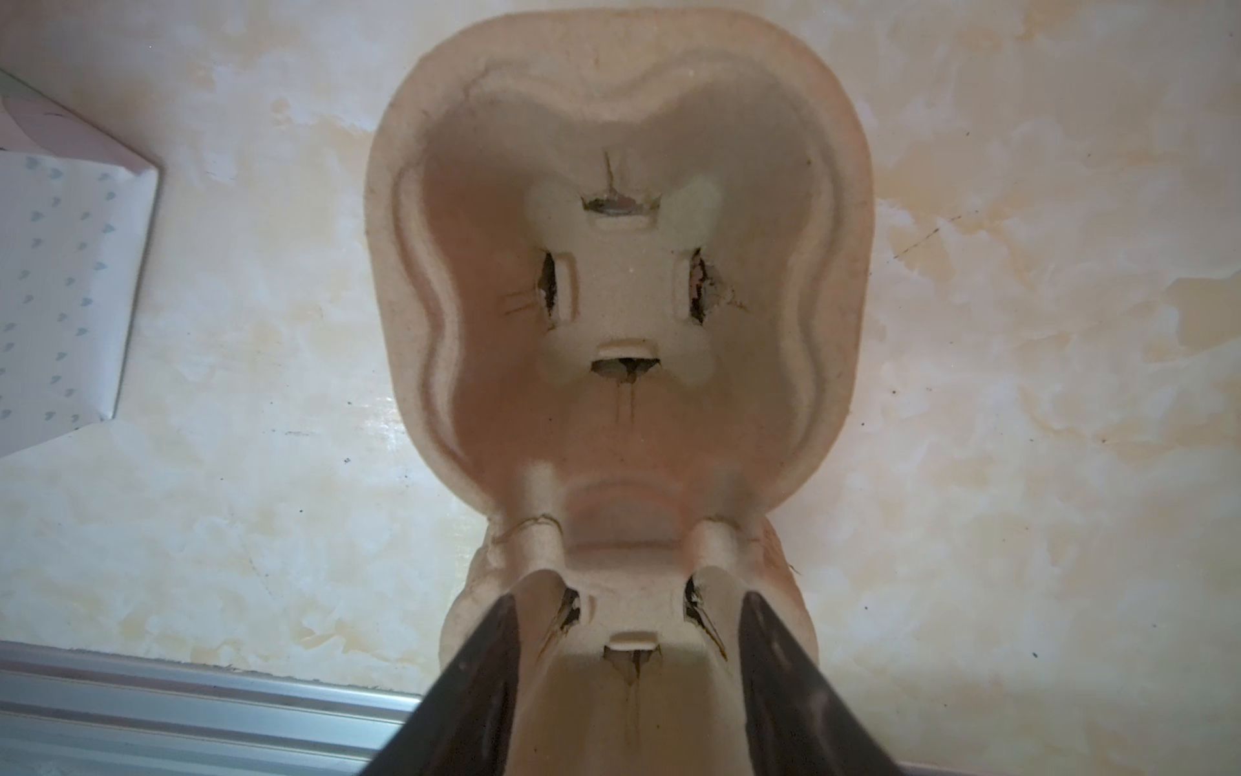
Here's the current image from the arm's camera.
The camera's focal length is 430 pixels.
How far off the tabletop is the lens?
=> It's 16.9 centimeters up.
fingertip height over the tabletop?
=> The drop is 9.3 centimeters.
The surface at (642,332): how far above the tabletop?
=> Its height is 3.6 centimeters.
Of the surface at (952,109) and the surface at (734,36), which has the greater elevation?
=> The surface at (734,36) is higher.
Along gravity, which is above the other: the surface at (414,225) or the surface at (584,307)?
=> It's the surface at (414,225).
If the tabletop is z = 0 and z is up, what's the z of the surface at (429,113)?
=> It's 7.7 centimeters up.
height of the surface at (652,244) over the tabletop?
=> Its height is 3.6 centimeters.
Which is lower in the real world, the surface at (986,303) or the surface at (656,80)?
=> The surface at (986,303) is lower.
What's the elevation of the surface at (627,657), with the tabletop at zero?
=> It's 3.6 centimeters up.
